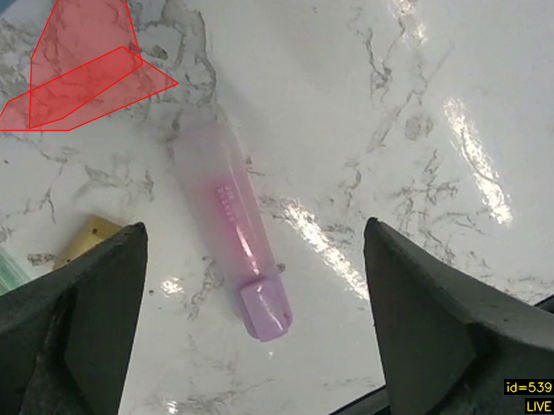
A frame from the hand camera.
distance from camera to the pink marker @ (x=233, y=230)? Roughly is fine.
About 0.21 meters

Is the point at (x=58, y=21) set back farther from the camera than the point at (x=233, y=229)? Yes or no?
No

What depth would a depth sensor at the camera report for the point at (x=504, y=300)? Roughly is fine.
About 0.09 meters

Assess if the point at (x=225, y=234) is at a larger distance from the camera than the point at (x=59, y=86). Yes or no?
Yes

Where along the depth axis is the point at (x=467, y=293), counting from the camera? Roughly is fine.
About 0.09 meters

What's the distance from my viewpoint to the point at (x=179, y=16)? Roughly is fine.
About 0.16 meters

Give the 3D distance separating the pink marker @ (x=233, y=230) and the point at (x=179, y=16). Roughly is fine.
About 0.09 meters

